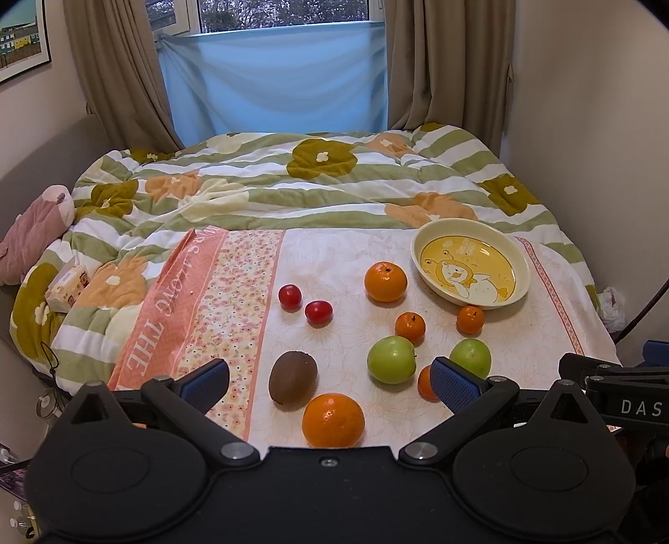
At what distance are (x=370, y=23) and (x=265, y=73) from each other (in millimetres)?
579

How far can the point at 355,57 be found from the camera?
4.017 feet

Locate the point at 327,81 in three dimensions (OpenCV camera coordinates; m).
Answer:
(-0.018, -1.039, 1.310)

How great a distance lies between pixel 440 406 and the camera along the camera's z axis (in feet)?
1.045

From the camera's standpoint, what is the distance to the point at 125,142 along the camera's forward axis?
4.164ft

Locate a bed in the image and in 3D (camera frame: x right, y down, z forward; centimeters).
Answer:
(292,184), at (-12.7, -35.2, 99.4)

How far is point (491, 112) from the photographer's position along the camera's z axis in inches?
48.22

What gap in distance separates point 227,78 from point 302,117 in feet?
1.490

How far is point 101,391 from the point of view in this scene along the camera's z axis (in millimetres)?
76

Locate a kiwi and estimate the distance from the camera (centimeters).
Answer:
(292, 378), 31.9 centimeters

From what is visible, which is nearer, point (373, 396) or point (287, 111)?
point (373, 396)

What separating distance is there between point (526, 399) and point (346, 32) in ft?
5.401

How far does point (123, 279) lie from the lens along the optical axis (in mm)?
745

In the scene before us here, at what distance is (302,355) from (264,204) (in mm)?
695

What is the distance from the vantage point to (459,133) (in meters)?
1.100

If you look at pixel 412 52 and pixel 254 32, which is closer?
pixel 412 52

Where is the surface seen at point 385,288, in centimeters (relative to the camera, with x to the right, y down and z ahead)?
(7.2, -0.2, 40.4)

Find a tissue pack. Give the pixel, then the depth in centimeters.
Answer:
[67,283], 62.7 centimeters

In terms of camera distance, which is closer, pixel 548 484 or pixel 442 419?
pixel 548 484

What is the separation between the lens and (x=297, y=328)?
401 millimetres
